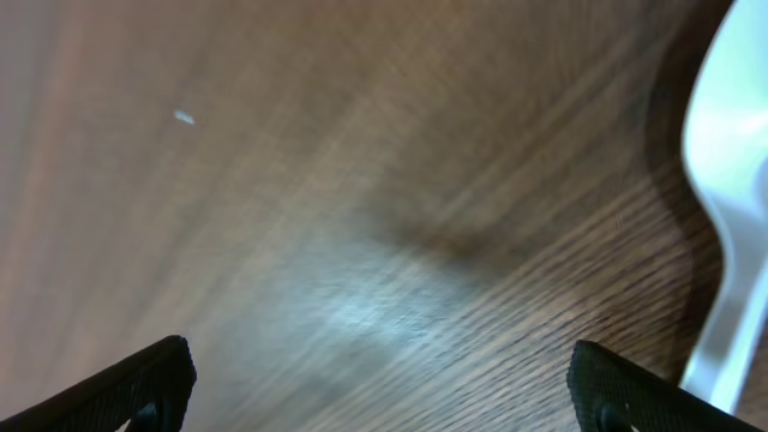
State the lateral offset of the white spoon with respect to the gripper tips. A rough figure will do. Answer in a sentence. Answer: Seen from the wrist camera, the white spoon is offset from the fingertips by 7 centimeters to the right.
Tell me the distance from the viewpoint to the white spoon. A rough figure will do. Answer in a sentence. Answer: Relative to the camera, the white spoon sits at a depth of 8 centimeters.
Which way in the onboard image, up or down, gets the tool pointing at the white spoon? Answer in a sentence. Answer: Seen from the hand camera, aiming at the white spoon calls for a shift up.
